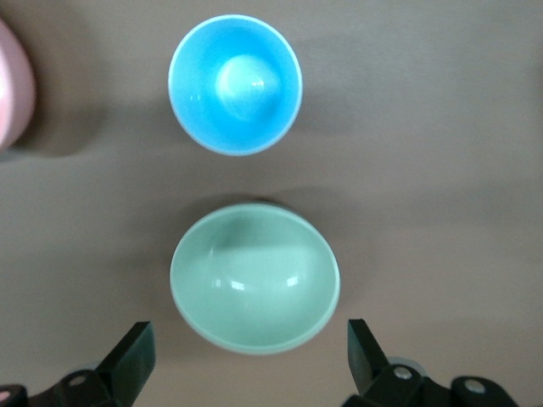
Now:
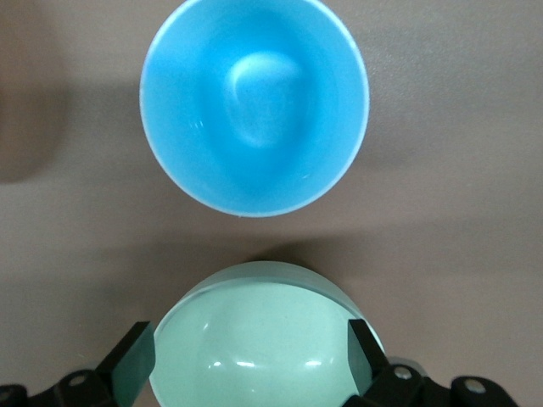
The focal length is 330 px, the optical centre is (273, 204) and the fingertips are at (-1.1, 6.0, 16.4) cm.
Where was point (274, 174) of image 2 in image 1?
[255, 137]
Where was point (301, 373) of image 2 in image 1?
[283, 289]
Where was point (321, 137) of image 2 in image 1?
[284, 111]
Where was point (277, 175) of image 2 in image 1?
[257, 137]
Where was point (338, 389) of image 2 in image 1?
[311, 304]
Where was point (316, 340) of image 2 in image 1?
[293, 261]
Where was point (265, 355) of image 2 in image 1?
[255, 275]
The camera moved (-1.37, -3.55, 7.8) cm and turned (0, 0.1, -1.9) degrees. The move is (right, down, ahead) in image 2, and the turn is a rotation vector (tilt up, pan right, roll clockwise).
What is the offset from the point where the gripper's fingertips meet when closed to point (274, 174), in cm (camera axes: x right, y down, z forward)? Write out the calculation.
Same point in image 1: (255, 137)
Lens distortion: small
Without the rotation = (255, 137) rotated by (0, -0.1, 1.9) degrees = (257, 136)
Parallax in y = 136 − 174 = -38 px
Pixels from centre = 136 − 204 = -68 px
Depth = (focal length × move down − pixels from centre × move ahead) ÷ parallax = (330 × (-3.55) − (-68) × 7.8) ÷ (-38) = (-1171.5 − (-530.4)) ÷ (-38) = -641.1 ÷ (-38) = 16.9 cm
Right of the camera = (x − centre x) × depth ÷ focal length = (274 − 273) × 16.9 ÷ 330 = 0.1 cm
Down from the camera = (y − centre y) × depth ÷ focal length = (174 − 204) × 16.9 ÷ 330 = -1.5 cm
Offset = (right, down, depth) − fingertips = (0.1, -1.5, 16.9) − (-1.1, 6.0, 16.4) = (1.2, -7.5, 0.5) cm
If I closed now, would that point be between the fingertips? no
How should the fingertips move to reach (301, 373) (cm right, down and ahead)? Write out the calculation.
Same point in image 1: (283, 289)
Lens distortion: small
Without the rotation = (283, 289) rotated by (0, -0.1, 1.9) degrees = (280, 289)
Parallax in y = 289 − 373 = -84 px
Pixels from centre = 289 − 204 = 85 px
Depth = (focal length × move down − pixels from centre × move ahead) ÷ parallax = (330 × (-3.55) − 85 × 7.8) ÷ (-84) = (-1171.5 − 663) ÷ (-84) = -1834.5 ÷ (-84) = 21.8 cm
Right of the camera = (x − centre x) × depth ÷ focal length = (301 − 273) × 21.8 ÷ 330 = 1.8 cm
Down from the camera = (y − centre y) × depth ÷ focal length = (373 − 204) × 21.8 ÷ 330 = 11.2 cm
Offset = (right, down, depth) − fingertips = (1.8, 11.2, 21.8) − (-1.1, 6.0, 16.4) = (2.9, 5.2, 5.4) cm
If I closed now, would that point be between the fingertips? no
